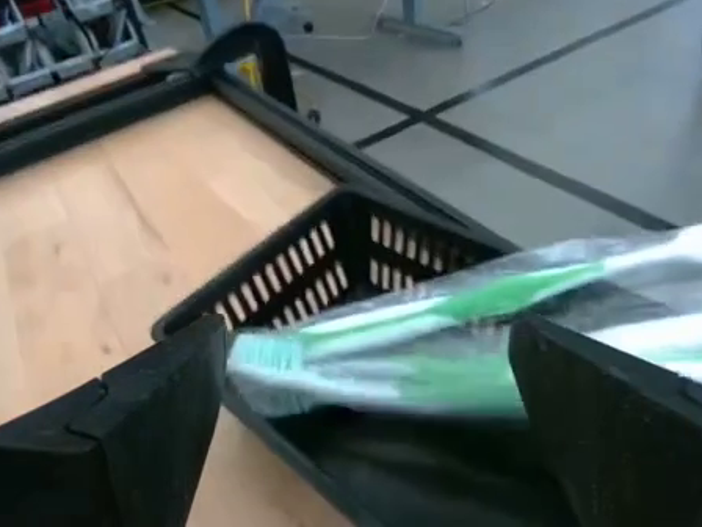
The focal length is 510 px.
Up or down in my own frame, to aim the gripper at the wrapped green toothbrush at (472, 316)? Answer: down
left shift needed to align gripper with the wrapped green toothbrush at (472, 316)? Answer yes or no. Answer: no
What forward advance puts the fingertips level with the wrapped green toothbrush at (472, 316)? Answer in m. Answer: 0.056m
